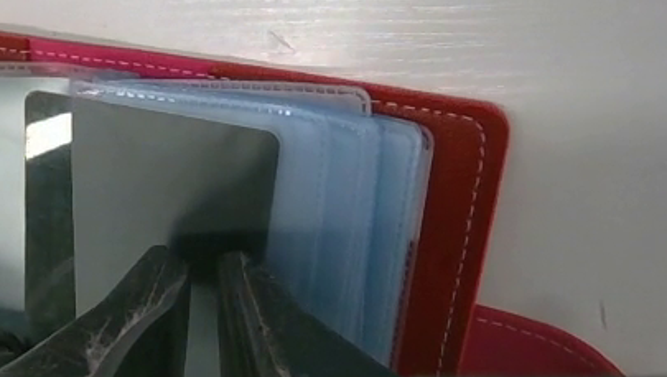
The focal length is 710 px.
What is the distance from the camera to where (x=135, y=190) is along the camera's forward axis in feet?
0.486

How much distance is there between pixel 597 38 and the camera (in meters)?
0.125

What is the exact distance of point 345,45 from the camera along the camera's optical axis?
136mm

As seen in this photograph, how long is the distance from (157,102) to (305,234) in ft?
0.131

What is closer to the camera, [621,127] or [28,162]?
[621,127]

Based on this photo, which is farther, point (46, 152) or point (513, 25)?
point (46, 152)

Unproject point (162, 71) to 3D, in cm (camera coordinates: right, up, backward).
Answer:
(-3.6, 2.5, -14.6)

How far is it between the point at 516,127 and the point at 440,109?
13 millimetres

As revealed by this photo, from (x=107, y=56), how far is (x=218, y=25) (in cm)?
2.7

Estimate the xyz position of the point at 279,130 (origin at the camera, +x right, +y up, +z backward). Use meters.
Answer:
(-0.011, 0.011, -0.136)

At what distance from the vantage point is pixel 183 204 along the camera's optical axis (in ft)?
0.481

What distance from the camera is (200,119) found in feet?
0.457

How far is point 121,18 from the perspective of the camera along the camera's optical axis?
14.6 cm

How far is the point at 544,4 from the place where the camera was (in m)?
0.124

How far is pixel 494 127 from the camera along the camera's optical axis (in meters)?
0.132

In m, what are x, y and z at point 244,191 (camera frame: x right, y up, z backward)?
(-0.018, -0.001, -0.142)

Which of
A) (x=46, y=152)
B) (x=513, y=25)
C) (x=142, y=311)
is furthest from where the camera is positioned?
(x=46, y=152)

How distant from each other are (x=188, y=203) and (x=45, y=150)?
0.036 m

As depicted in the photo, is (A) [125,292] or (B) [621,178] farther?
(B) [621,178]

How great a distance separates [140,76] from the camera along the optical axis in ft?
0.484

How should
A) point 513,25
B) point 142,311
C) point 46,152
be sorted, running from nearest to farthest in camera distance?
point 142,311
point 513,25
point 46,152

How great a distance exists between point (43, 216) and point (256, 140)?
2.26 inches

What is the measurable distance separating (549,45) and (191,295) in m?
0.087
